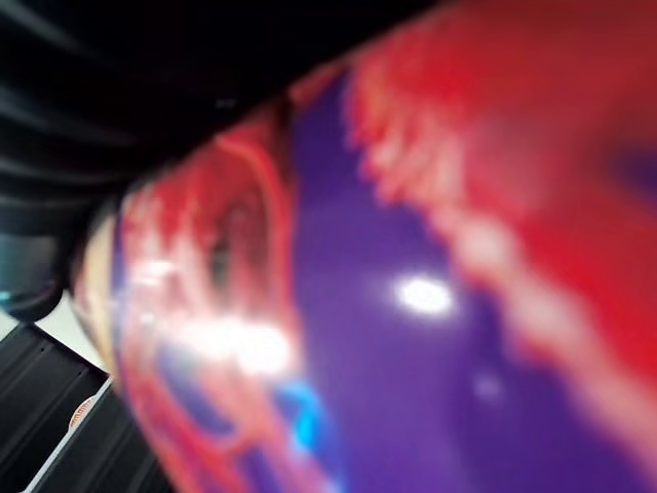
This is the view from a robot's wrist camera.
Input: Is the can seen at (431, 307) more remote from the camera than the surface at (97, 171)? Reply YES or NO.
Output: NO
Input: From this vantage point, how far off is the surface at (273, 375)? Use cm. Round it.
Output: 5 centimeters
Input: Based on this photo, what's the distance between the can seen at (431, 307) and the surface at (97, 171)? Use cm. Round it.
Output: 7 centimeters
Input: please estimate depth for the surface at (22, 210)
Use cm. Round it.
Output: 7 centimeters
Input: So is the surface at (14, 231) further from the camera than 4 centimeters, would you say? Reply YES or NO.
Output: YES
